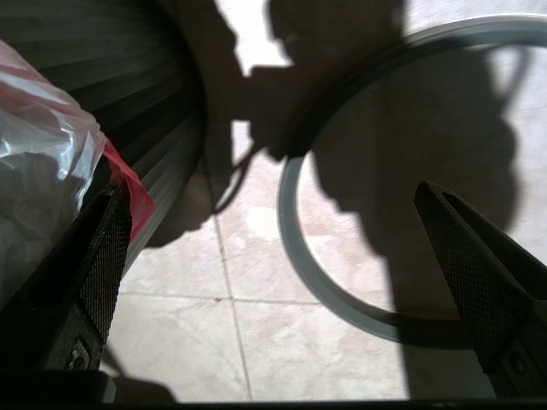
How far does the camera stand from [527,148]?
0.848ft

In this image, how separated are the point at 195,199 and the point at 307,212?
0.098m

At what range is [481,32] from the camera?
228 mm

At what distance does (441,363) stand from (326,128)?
26.0cm

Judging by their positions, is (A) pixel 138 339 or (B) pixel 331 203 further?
(A) pixel 138 339

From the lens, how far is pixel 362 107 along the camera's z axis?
0.859 ft

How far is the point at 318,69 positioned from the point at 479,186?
145 mm

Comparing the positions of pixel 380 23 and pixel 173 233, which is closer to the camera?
pixel 380 23

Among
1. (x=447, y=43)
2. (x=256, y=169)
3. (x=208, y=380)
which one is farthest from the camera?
(x=208, y=380)

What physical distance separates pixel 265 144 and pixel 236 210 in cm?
6.9

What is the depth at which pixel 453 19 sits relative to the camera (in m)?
0.228

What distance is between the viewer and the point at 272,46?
0.252 meters

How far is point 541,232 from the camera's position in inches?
11.25

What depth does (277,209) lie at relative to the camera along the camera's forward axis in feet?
1.028

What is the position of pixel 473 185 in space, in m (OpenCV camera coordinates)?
(0.145, -0.014, 0.277)

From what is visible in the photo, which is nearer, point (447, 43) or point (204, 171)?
point (447, 43)

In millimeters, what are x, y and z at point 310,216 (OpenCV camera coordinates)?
(30, 10, 312)

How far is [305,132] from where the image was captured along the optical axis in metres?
0.275

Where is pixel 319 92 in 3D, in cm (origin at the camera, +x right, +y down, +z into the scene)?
(3.2, -8.0, 26.3)

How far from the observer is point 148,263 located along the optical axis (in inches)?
14.47

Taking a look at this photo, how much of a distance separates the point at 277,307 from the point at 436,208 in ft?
0.888

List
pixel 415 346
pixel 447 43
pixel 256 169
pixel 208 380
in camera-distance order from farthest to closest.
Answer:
pixel 208 380 > pixel 415 346 > pixel 256 169 > pixel 447 43

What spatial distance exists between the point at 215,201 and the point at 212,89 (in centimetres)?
9.7
